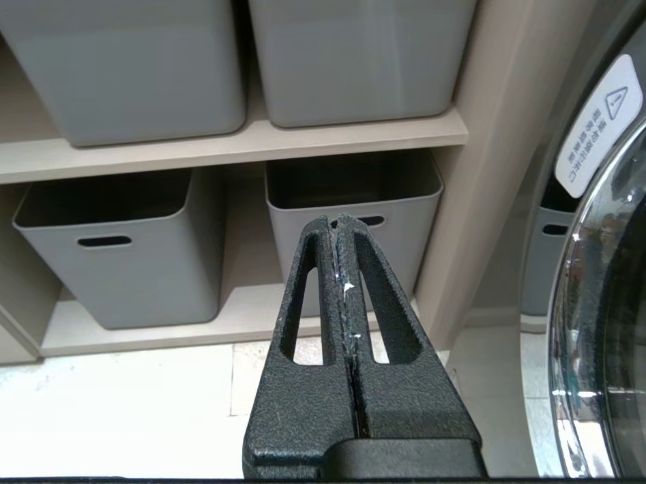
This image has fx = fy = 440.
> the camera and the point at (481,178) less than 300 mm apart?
no
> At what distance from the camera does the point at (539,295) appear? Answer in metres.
Close to 0.410 m.
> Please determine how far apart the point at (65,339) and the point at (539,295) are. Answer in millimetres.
Roughly 799 mm.
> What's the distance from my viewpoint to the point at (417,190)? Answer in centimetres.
Around 72.0 cm.
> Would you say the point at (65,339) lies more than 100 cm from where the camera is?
no
